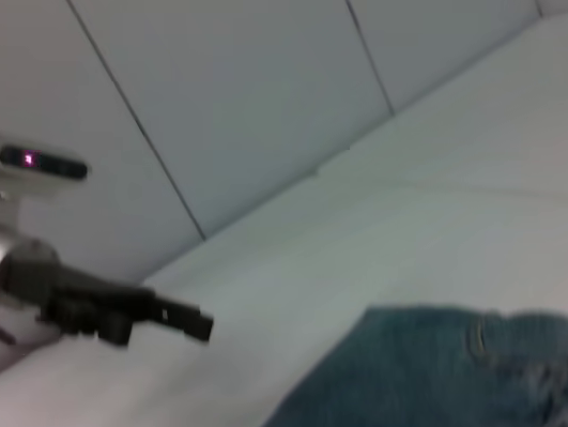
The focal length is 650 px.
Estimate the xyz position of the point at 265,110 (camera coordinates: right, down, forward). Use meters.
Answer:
(-0.028, -0.158, 0.991)

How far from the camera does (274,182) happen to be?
1024 mm

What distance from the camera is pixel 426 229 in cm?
67.0

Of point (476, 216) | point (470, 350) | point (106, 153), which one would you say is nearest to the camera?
point (470, 350)

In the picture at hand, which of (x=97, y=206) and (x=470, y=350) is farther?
(x=97, y=206)

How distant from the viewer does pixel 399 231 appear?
2.273ft

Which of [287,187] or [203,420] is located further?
[287,187]

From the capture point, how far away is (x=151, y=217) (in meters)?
0.948

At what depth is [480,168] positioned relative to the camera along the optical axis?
74.2 cm

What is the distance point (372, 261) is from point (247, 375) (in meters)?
0.175

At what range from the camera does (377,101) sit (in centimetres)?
107.2

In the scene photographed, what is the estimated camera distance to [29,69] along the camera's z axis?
834 mm

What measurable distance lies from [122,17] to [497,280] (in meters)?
0.607

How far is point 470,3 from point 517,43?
0.386 feet

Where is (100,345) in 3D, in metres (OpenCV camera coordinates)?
(-0.224, 0.160, 0.797)

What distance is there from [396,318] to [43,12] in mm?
603

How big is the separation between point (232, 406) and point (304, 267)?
0.216 metres

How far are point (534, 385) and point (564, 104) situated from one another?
1.657ft

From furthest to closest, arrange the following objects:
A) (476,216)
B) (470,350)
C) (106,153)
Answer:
1. (106,153)
2. (476,216)
3. (470,350)

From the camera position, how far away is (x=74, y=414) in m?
0.663

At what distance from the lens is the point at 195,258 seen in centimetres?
91.9

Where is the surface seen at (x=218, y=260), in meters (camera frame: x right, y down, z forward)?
(-0.088, 0.063, 0.872)
